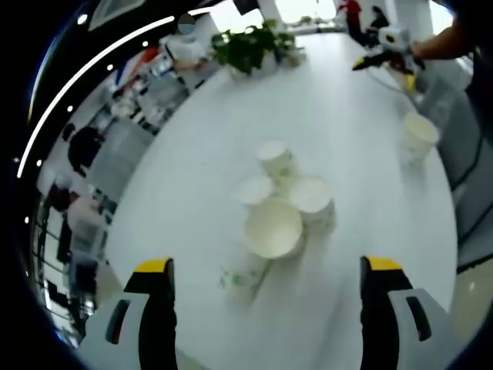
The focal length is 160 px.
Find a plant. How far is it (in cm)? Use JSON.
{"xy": [242, 50], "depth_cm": 50.4}
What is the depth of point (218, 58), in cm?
58.0
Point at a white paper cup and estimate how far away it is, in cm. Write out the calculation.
Position in the image: (310, 196)
Endpoints: (311, 176), (311, 225)
Size in pixels = 225 - 176 = 49 px
Physical size ≈ 6.3 cm
Distance from the camera = focal length * physical size / size in pixels = 160 * 6.3 / 49 = 20.6 cm
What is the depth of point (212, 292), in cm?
25.1
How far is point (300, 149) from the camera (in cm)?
34.2
